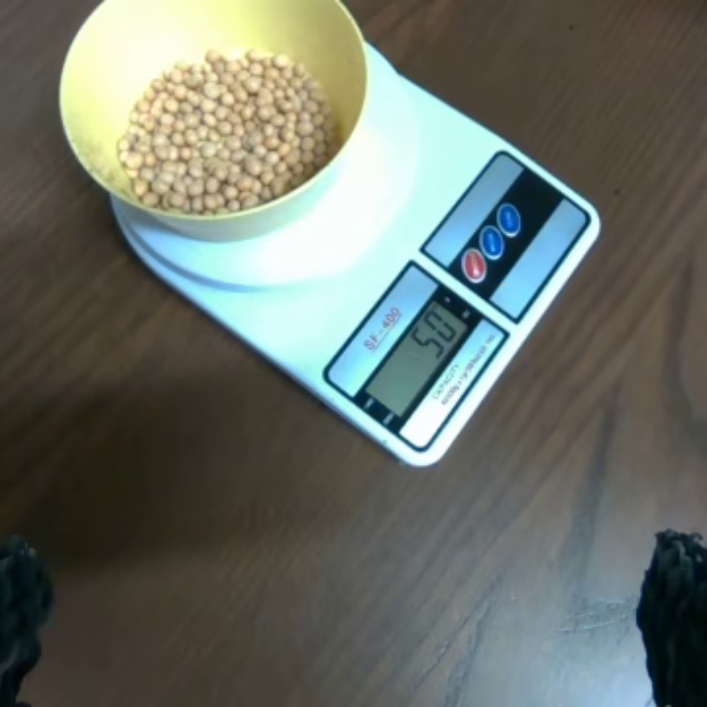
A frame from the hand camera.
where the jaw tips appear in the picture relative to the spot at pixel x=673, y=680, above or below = above
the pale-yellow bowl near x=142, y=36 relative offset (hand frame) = 89 mm to the left, 75 mm up and 232 mm forward
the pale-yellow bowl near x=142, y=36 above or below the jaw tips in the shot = above
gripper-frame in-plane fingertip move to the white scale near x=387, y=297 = 17 mm to the right and 29 mm down
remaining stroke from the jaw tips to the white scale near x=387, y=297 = 194 mm
